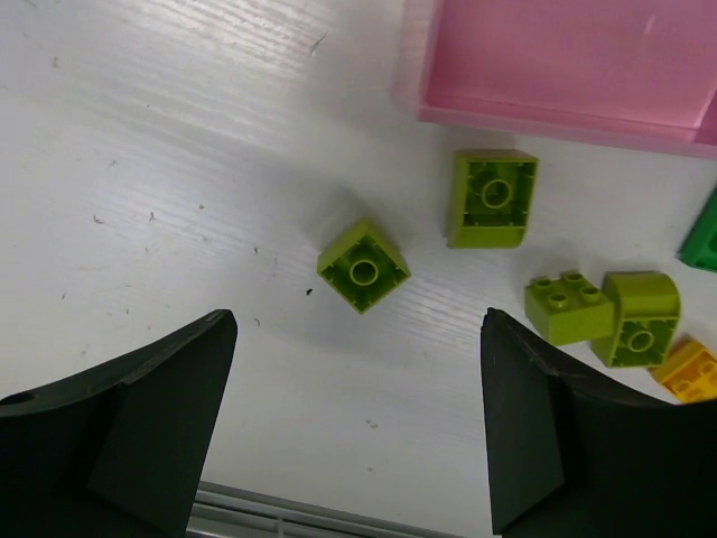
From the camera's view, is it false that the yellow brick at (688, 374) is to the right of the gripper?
No.
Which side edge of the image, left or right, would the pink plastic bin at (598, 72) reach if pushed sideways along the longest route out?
Left.
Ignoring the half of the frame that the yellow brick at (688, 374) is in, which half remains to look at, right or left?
Left.
